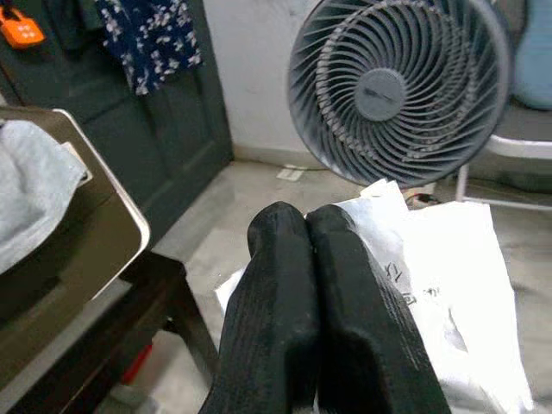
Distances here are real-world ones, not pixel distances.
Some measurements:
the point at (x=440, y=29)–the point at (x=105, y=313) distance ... 56.9 cm
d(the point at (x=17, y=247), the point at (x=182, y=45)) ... 96.7 cm
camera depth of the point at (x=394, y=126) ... 42.8 cm
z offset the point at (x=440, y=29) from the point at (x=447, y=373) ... 27.8 cm
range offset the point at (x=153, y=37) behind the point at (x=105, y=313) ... 52.0 cm
